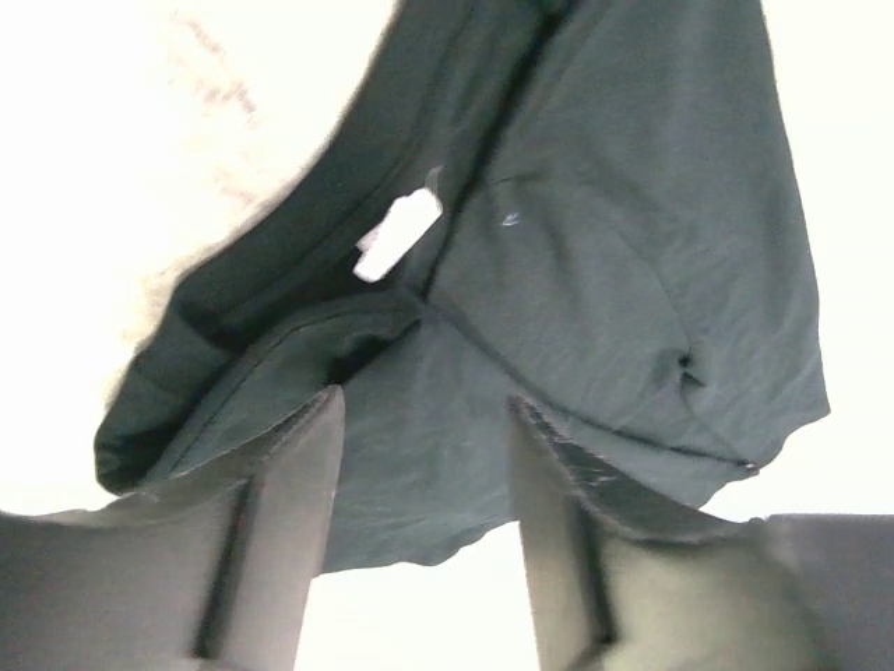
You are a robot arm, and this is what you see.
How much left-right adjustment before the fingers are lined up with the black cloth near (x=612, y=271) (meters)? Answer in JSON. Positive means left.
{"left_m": -0.084}

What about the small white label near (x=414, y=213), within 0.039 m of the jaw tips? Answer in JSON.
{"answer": false}

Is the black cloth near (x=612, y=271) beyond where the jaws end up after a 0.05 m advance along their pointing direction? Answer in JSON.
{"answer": true}

